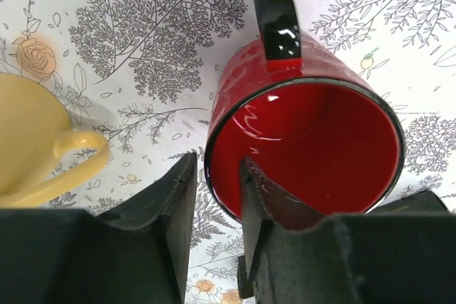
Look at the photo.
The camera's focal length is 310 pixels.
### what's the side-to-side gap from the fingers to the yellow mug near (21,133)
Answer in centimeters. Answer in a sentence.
The side offset from the fingertips to the yellow mug near (21,133) works out to 12.0 centimeters left.

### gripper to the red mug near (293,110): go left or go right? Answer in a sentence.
With the gripper as reference, the red mug near (293,110) sits to the right.

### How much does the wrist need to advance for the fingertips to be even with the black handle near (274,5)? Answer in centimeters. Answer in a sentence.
Along the gripper's pointing direction, the black handle near (274,5) lies ahead of the fingertips by 2.5 centimeters.

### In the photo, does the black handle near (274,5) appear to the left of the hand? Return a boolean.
False

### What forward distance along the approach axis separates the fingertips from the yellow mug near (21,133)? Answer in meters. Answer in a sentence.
The yellow mug near (21,133) lies ahead of the gripper tips, along the gripper axis, by 0.031 meters.

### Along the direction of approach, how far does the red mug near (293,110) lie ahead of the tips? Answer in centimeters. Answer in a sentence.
Looking down the gripper's axis, the fingertips are behind the red mug near (293,110) by 5.2 centimeters.

